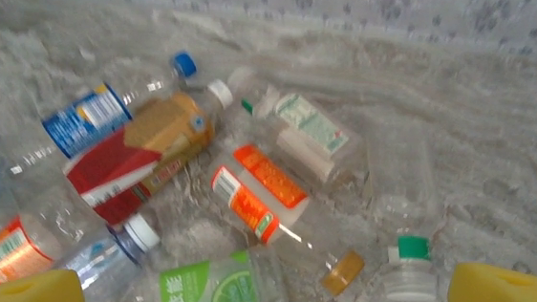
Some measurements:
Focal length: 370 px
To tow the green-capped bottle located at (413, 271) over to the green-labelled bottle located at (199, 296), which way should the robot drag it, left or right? Left
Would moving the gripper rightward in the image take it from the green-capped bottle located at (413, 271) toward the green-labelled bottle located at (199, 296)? No
